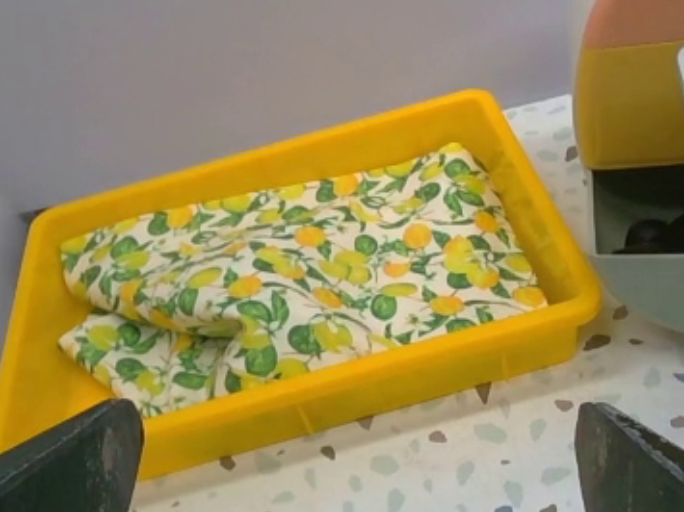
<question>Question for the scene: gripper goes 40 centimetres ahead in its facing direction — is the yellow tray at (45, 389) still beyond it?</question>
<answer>no</answer>
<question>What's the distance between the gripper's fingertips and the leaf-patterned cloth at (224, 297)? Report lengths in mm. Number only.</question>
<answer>336</answer>
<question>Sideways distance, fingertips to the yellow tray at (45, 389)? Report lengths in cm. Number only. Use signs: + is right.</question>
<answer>-23</answer>
